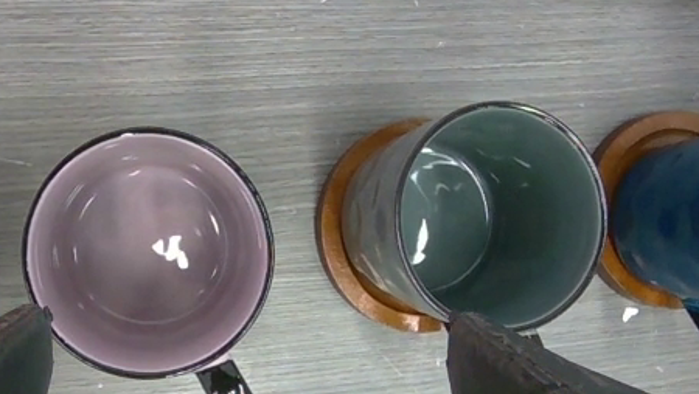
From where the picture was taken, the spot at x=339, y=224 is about 34 centimeters away.
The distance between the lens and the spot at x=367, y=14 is 36 centimeters.
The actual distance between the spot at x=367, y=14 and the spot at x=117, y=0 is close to 13 centimeters.
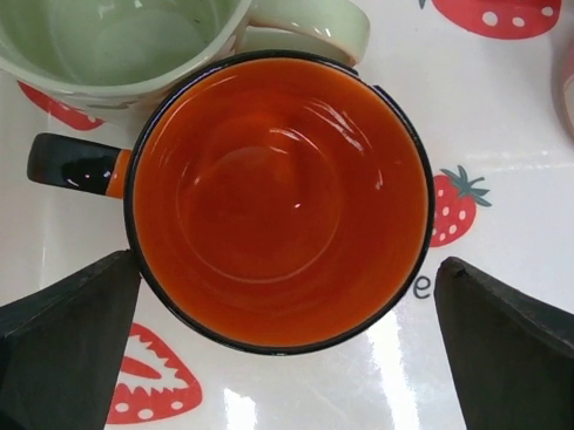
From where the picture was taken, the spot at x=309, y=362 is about 24 centimeters away.
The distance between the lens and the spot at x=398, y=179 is 16 centimeters.
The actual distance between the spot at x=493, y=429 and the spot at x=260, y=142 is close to 12 centimeters.
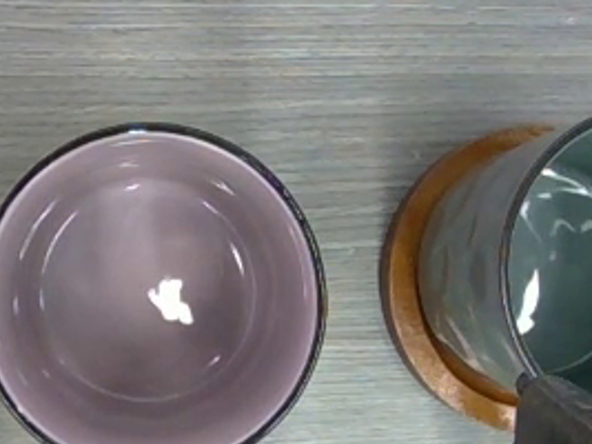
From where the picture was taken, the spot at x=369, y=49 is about 35 centimeters away.
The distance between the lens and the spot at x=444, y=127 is 35 centimeters.
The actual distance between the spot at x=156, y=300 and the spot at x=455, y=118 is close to 13 centimeters.
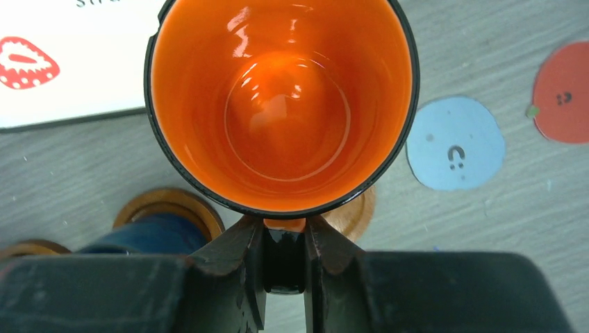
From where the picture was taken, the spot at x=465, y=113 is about 26 centimeters away.
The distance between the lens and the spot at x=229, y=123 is 14 centimeters.
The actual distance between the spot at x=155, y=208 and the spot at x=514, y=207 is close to 33 centimeters.
